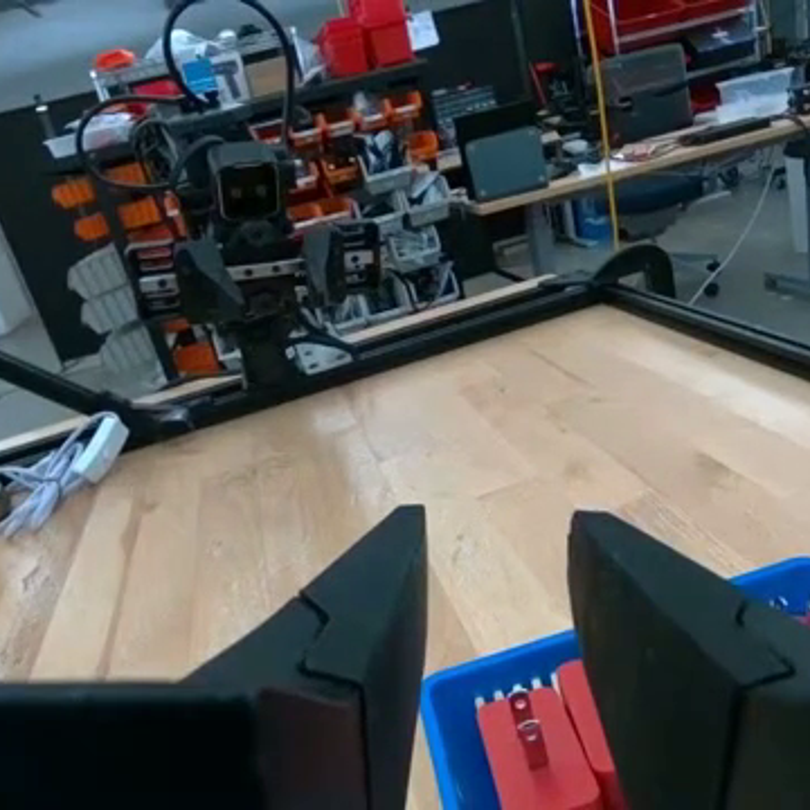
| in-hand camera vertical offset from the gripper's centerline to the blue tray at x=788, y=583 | 9.2 centimetres down |
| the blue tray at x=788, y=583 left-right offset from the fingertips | 11.8 centimetres right |
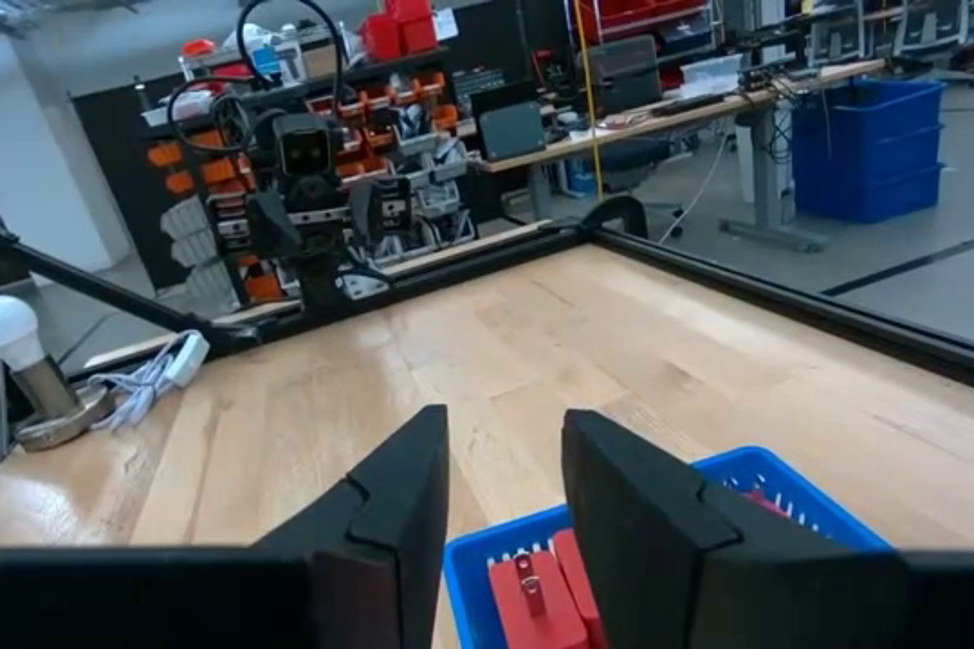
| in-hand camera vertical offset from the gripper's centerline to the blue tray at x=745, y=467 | 9.2 centimetres down |
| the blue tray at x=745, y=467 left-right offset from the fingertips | 12.1 centimetres right |
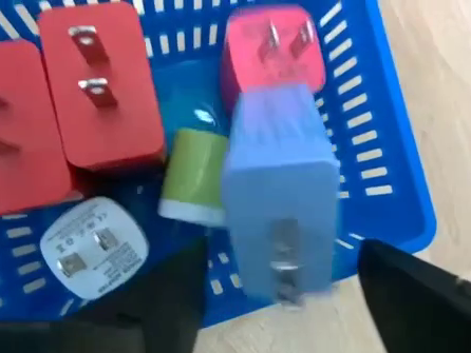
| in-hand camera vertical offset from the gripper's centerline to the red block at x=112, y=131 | 3.8 centimetres up |
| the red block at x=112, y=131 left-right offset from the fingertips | 4.9 centimetres left |
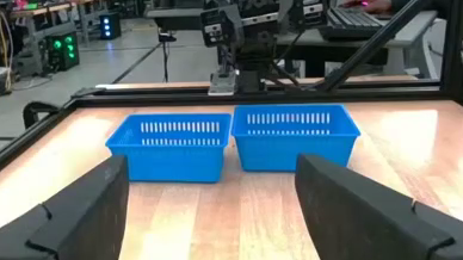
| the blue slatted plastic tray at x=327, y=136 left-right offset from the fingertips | 16.7 centimetres right |
